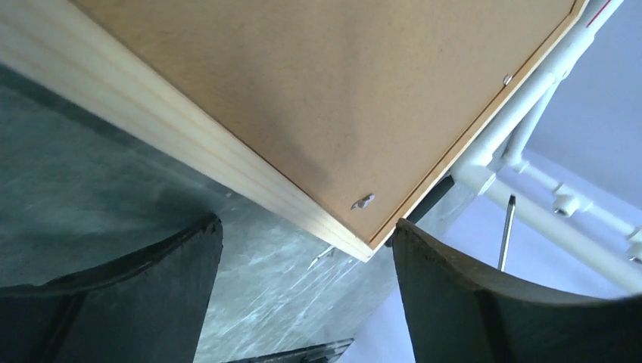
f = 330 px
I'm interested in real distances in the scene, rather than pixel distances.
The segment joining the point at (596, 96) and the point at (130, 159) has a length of 83.7 cm.
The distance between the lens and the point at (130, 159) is 10.1 cm.
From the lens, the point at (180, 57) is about 8.4 cm away.
